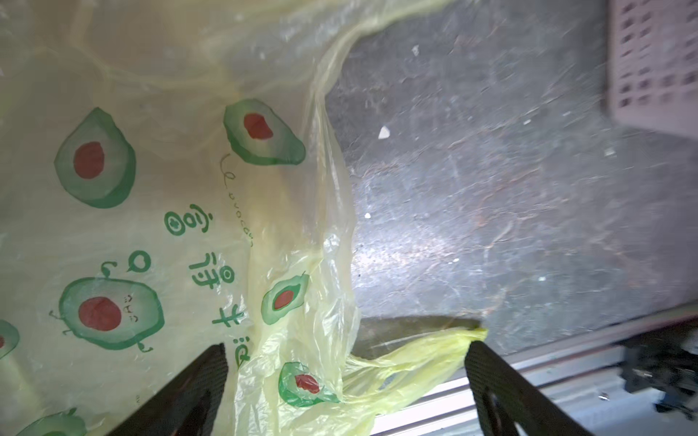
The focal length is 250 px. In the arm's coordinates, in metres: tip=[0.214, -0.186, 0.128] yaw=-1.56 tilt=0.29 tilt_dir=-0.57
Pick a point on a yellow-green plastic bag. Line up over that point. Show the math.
Yellow-green plastic bag: at (177, 211)
Where the gripper would land: (323, 248)
Gap right in the picture: about -0.099 m
Gap up in the picture: about 0.037 m
Picture right, in the arm's axes = (cos(yaw), sin(yaw)) = (cos(-1.56), sin(-1.56)) = (0.011, -1.000)
Picture up, in the arm's axes = (-sin(yaw), cos(yaw)) = (1.000, 0.011)
Move = gap right * picture right + gap up * picture up = -0.099 * (0.011, -1.000) + 0.037 * (1.000, 0.011) = (0.036, 0.099) m
Target = tip + move = (0.214, -0.186) + (0.036, 0.099) = (0.250, -0.087) m
Length of the move = sqrt(0.036^2 + 0.099^2) = 0.105 m
Already lined up (within 0.02 m)? 0.105 >= 0.02, so no
